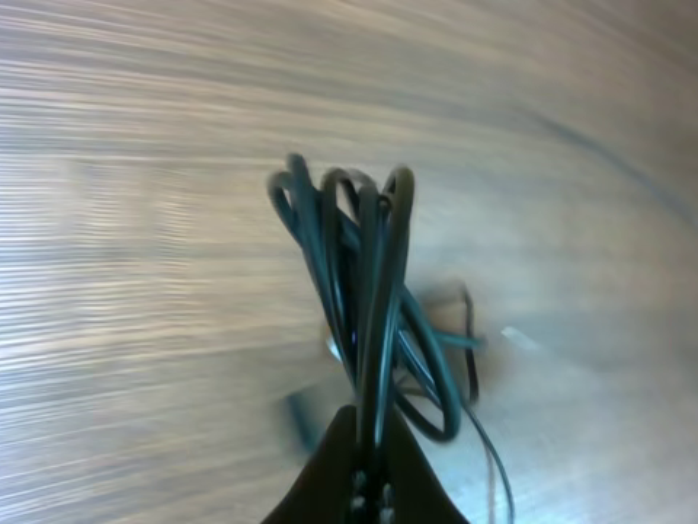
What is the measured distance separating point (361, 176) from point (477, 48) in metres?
0.155

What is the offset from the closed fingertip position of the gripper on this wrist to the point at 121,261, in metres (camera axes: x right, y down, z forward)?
(-0.121, -0.034, 0.154)

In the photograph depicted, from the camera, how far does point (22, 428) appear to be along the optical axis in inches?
8.99

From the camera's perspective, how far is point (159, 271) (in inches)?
10.11

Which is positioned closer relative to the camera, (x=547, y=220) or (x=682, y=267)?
(x=547, y=220)

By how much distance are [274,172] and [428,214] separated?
116 mm

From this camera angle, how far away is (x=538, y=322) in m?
0.390

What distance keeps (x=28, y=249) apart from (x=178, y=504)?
0.500 ft

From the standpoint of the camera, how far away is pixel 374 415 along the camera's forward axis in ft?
0.259

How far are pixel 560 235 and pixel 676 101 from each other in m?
0.252

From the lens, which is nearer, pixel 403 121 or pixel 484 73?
pixel 403 121

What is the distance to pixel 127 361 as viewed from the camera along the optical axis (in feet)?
0.816

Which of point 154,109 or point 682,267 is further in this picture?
point 682,267

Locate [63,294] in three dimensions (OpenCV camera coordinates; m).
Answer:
(-0.140, 0.016, 0.237)

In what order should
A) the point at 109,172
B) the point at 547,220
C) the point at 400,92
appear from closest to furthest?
the point at 109,172
the point at 400,92
the point at 547,220

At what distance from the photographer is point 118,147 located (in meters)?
0.249

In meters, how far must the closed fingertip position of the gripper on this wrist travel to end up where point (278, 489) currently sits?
0.220

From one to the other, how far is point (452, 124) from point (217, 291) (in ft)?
0.689

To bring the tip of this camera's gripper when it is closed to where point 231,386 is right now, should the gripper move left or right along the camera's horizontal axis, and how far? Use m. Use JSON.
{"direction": "left", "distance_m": 0.071}

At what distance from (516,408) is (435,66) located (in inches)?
10.83

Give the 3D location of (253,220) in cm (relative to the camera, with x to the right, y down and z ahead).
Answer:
(-5.6, -2.4, 28.1)

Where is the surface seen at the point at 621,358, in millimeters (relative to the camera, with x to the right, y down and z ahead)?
(265, 94, 443)

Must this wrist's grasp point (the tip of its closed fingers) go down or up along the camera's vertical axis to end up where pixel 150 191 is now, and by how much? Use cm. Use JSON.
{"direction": "up", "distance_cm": 7.2}

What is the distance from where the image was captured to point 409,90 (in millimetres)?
333

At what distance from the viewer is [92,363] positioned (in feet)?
0.793

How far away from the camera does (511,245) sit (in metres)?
0.376

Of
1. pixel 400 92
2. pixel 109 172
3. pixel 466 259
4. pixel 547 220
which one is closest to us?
pixel 109 172
